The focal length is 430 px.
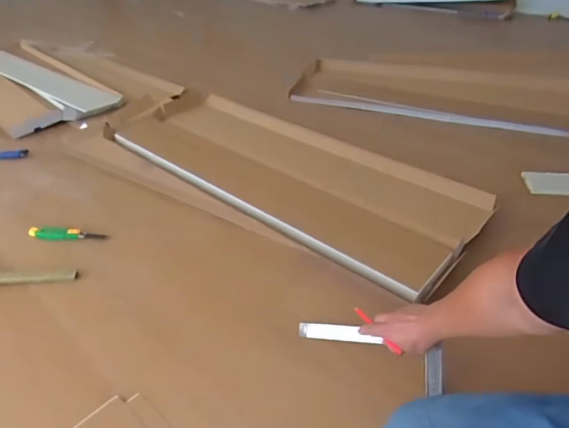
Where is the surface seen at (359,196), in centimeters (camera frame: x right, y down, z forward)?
(23.4, -5.3, 133.3)

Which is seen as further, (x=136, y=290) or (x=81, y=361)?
(x=136, y=290)

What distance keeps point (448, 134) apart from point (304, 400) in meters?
1.205

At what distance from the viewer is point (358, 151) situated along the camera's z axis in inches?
59.01

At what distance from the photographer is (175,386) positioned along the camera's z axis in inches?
32.35

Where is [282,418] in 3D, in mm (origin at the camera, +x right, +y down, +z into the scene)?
(-3, 369, 779)

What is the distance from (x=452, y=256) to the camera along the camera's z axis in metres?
1.053

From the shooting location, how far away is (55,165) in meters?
1.526

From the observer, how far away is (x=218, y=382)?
0.833 m

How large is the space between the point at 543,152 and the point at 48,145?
1.809 m

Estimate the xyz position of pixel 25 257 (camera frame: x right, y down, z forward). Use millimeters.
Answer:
(-662, 112, 1103)

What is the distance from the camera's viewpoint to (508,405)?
1.883 ft

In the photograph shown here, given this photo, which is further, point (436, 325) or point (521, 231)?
point (521, 231)

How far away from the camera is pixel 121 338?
35.17 inches

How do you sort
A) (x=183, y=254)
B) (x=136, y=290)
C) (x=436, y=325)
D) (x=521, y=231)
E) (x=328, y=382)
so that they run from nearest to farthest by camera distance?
(x=436, y=325) < (x=328, y=382) < (x=136, y=290) < (x=183, y=254) < (x=521, y=231)

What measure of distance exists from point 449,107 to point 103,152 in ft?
5.144

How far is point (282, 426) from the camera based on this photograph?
2.514 ft

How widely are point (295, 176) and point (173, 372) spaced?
2.432 feet

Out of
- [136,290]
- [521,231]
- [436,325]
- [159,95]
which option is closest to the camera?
[436,325]

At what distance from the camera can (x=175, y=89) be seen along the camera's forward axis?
2.158 meters

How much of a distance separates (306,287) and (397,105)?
4.156 ft

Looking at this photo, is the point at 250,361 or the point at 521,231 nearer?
the point at 250,361

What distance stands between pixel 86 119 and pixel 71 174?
439 mm
